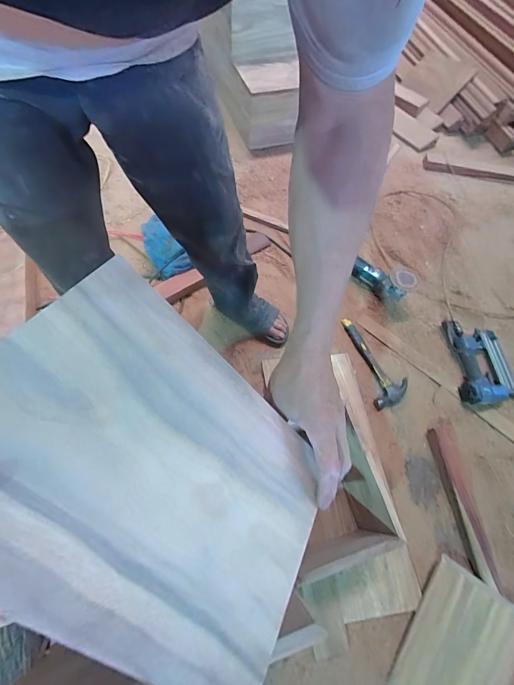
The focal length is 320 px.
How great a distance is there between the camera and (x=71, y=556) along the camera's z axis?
0.626 feet

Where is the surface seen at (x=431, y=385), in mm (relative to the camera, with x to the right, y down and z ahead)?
(519, 127, 962)

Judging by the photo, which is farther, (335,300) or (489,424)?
(489,424)

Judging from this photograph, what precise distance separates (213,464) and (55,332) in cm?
15.4

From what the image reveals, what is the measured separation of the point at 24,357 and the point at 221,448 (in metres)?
0.158

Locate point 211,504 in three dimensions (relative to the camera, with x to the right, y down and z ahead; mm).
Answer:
(-36, 127, 254)

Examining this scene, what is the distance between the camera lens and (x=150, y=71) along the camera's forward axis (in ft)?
1.365

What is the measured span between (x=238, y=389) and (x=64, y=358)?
5.71 inches

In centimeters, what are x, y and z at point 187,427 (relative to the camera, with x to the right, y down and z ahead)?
(-5.5, 6.8, 25.9)

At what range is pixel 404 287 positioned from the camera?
0.991 meters

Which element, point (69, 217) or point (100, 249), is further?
point (100, 249)

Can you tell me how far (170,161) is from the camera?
50.4 cm

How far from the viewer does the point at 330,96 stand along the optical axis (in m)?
0.276

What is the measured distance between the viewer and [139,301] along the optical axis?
0.854ft

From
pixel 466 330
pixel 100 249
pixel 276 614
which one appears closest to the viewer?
pixel 276 614

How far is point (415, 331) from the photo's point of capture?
1.048 m

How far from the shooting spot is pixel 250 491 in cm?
28.1

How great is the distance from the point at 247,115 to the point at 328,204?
122.0cm

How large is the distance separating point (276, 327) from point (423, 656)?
0.832m

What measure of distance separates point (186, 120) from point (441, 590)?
1043mm

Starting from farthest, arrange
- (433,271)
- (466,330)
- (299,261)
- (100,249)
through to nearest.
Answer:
(433,271), (466,330), (100,249), (299,261)

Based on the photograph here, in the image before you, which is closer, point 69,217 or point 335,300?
point 335,300

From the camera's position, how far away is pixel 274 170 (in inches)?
53.11
